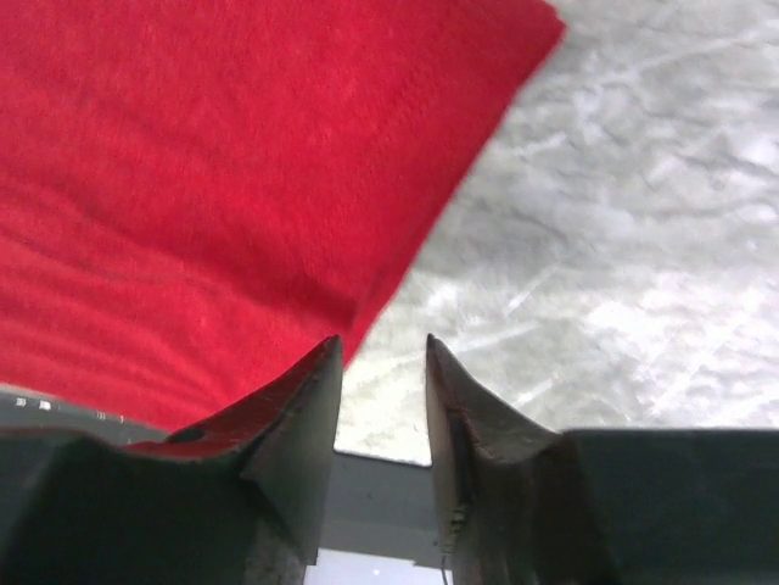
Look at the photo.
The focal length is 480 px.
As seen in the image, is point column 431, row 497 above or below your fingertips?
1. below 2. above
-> 1
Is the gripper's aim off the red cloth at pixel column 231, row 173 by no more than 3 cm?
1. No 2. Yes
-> 1
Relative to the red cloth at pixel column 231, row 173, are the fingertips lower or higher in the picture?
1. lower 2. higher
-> 1
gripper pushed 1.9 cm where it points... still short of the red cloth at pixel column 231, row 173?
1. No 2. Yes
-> 2
